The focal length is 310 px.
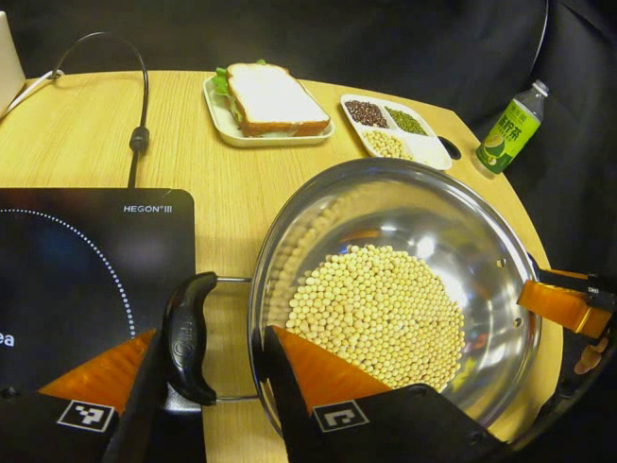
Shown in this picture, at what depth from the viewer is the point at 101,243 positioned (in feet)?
0.468

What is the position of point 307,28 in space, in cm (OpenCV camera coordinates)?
(2.8, -39.1, 41.7)

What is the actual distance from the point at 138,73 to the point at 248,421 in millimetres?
481

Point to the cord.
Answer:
[138,136]

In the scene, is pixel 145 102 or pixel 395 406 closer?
pixel 395 406

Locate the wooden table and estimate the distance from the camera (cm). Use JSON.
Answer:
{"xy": [225, 173], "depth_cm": 26.0}

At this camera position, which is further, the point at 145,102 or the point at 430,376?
the point at 145,102

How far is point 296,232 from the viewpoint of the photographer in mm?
196

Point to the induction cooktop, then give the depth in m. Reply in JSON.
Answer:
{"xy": [35, 295], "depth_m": 0.112}

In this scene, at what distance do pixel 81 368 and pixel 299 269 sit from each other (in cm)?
15.3

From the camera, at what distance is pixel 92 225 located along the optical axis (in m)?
0.145

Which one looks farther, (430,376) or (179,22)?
(179,22)

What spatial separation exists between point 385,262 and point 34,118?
423 mm

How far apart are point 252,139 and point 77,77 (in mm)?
306

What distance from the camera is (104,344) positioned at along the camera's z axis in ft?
0.390

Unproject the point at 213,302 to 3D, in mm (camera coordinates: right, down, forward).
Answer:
(-61, 56, 191)

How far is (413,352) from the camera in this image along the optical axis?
0.215 m

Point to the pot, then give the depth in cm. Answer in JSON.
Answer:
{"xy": [394, 287], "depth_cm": 24.0}

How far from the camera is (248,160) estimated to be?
278mm

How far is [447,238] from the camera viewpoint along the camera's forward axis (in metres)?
0.268

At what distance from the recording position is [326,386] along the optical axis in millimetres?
101
